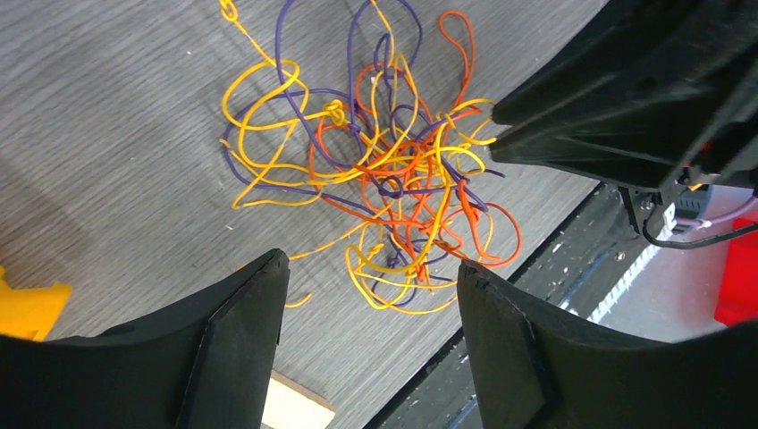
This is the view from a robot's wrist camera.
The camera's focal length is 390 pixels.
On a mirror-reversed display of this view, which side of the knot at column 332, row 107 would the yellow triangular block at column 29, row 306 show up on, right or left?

right

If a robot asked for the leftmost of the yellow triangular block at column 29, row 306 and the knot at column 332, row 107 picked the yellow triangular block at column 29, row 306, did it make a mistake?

no

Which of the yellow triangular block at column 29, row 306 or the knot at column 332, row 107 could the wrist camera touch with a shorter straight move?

the yellow triangular block

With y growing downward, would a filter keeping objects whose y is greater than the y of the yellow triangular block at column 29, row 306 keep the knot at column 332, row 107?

no

